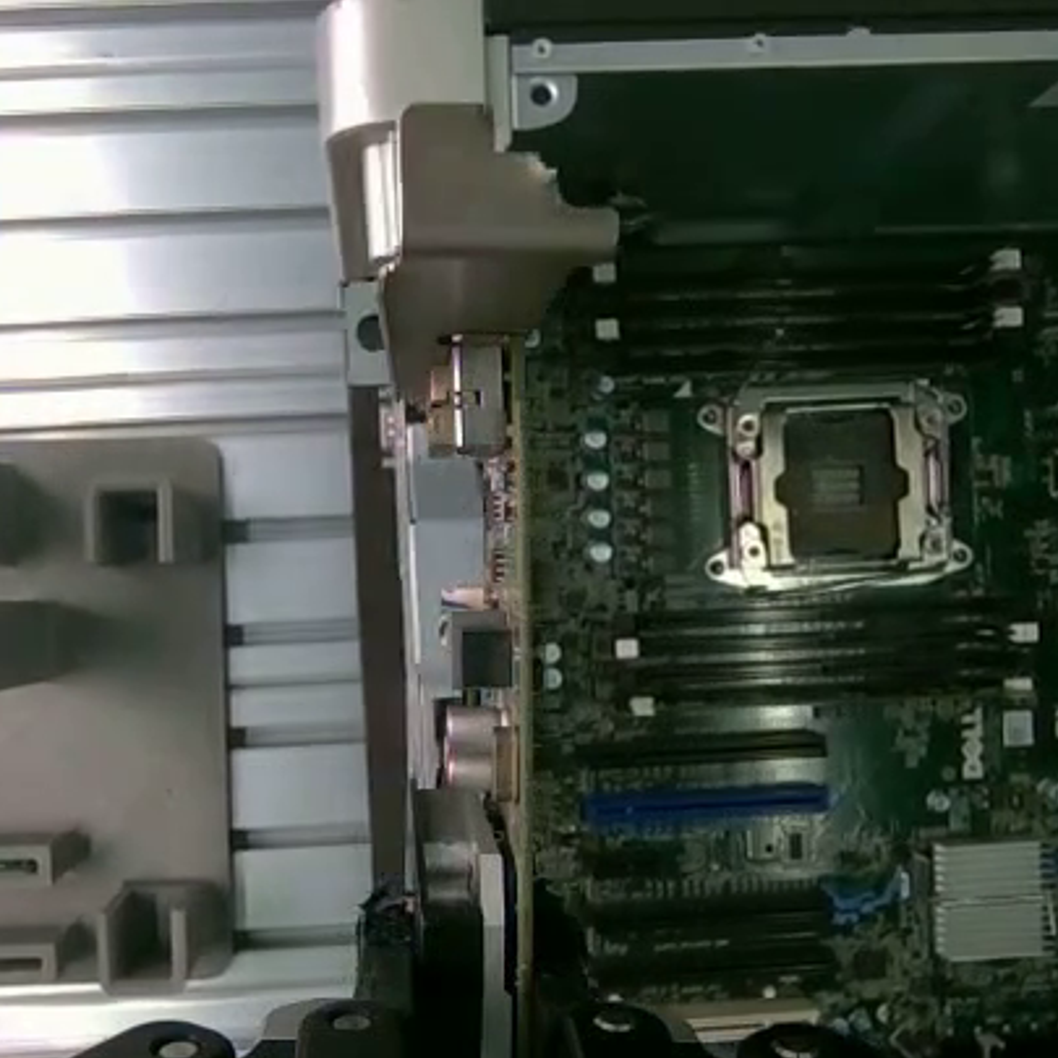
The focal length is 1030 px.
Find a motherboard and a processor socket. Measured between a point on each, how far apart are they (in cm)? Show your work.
Motherboard: at (847, 536), depth: about 38.3 cm
Processor socket: at (834, 463), depth: about 38.2 cm
Gap in the image plane: about 2.8 cm
Depth gap = 38.3 - 38.2 = 0.1 cm
Straight-line distance = sqrt(gap in the image plane^2 + depth gap^2) = sqrt(2.8^2 + 0.1^2) = 2.8 cm
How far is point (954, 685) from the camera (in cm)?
38.3
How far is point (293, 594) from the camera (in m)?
0.400
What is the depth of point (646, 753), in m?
0.384
